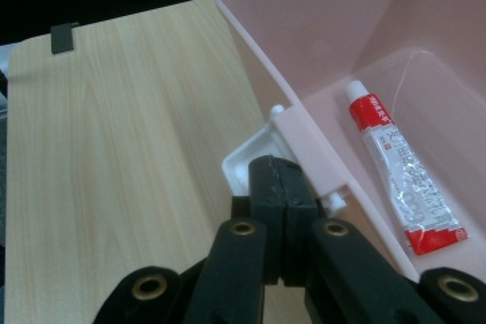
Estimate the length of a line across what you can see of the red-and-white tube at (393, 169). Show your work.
Real span ≈ 11.8 cm
Opposite edges: (351, 104), (444, 248)
Span in the image = √((444 − 351)² + (248 − 104)²) = 171 px
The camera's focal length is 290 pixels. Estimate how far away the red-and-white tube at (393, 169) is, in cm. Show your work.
Depth = focal length × real span ÷ span in the image = 290 × 11.8 ÷ 171 = 20.0 cm
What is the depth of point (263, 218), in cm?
7.7
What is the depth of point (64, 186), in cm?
21.5
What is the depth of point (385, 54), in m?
0.256
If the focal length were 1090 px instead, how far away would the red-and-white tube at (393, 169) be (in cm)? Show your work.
Depth = focal length × real span ÷ span in the image = 1090 × 11.8 ÷ 171 = 75.2 cm
